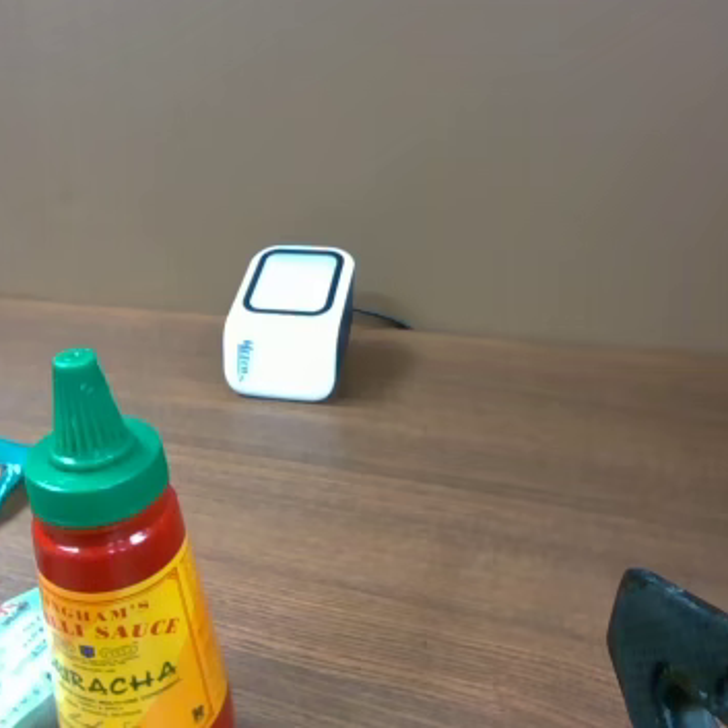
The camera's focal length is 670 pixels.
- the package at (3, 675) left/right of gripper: left
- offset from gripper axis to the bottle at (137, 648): left 0.045 m, then down 0.090 m
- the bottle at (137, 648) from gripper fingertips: 0.123 m
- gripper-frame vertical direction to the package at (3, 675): down
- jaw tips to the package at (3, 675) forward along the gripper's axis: 0.112 m
